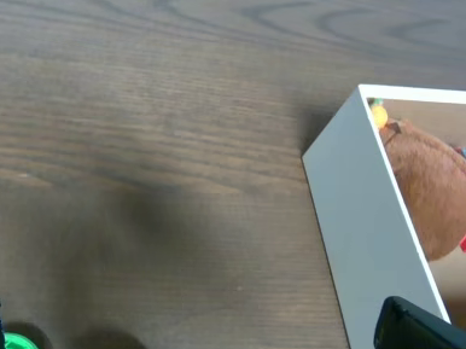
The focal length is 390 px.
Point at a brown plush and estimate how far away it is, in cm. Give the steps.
Position in the image: (437, 179)
Opposite edges: (417, 128), (460, 241)
Size in pixels = sqrt((460 - 417)^2 + (241 - 128)^2) = 121 px
Physical size ≈ 8.6 cm
Distance from the camera = focal length * physical size / size in pixels = 390 * 8.6 / 121 = 27.7 cm
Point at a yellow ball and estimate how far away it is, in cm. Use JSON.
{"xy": [378, 110], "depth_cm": 29.9}
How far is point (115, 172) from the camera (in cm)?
33.3
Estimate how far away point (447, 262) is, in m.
0.34
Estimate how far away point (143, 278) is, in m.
0.29
